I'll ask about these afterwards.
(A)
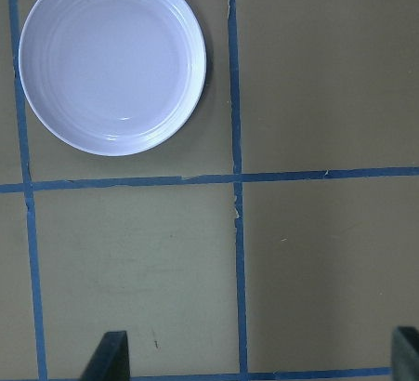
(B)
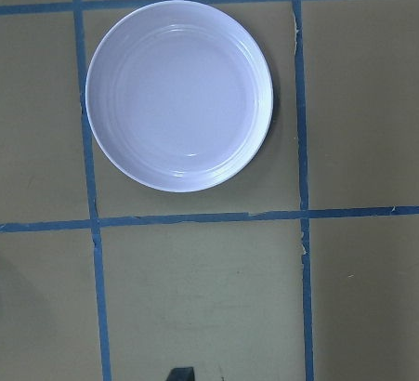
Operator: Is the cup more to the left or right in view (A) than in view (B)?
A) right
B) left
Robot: B) left
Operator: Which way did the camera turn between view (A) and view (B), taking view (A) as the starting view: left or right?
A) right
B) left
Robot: B) left
